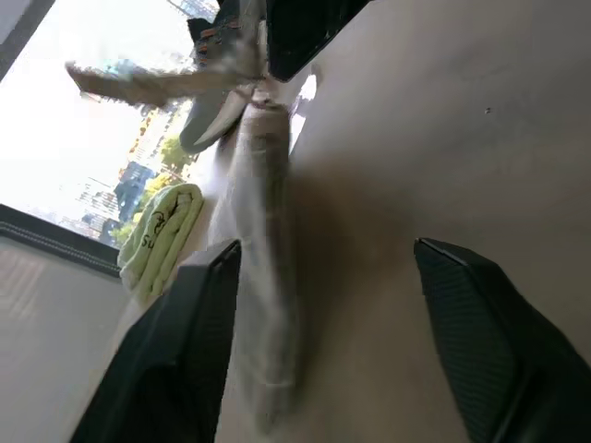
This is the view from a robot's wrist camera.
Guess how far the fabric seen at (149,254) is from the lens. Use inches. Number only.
15.7

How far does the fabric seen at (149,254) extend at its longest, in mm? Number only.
133

